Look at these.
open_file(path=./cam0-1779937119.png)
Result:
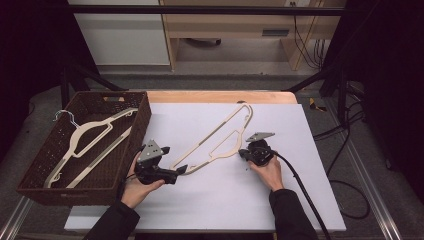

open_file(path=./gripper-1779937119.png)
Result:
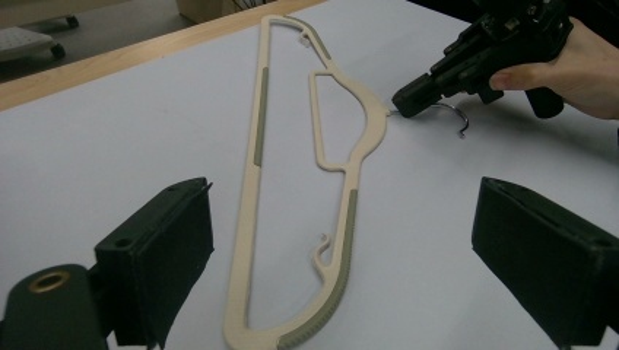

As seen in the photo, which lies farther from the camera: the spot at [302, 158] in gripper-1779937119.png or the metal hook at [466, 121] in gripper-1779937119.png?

the metal hook at [466, 121] in gripper-1779937119.png

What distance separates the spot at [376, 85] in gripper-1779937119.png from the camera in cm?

about 34.8 centimetres

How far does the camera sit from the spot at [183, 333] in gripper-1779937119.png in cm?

about 17.1 centimetres

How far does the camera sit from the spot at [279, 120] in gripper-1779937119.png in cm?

about 29.9 centimetres

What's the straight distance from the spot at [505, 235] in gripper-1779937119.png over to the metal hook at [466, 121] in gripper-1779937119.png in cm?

about 25.9 centimetres

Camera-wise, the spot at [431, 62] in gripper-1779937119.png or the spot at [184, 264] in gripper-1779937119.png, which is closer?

the spot at [184, 264] in gripper-1779937119.png

